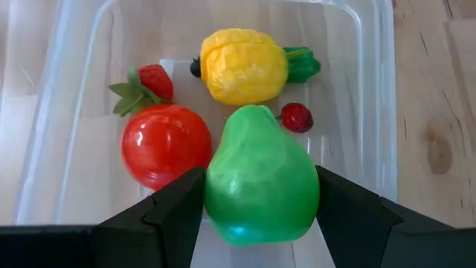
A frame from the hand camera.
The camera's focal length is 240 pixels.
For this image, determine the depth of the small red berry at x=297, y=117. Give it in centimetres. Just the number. 16.6
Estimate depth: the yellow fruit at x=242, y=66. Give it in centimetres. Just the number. 13.8
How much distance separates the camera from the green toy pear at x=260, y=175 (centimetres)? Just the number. 8.6
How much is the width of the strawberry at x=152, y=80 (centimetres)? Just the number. 1.6
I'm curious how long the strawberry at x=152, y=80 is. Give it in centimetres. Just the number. 2.8
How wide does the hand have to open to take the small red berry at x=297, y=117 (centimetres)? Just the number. 2.2
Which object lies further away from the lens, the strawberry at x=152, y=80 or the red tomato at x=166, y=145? strawberry
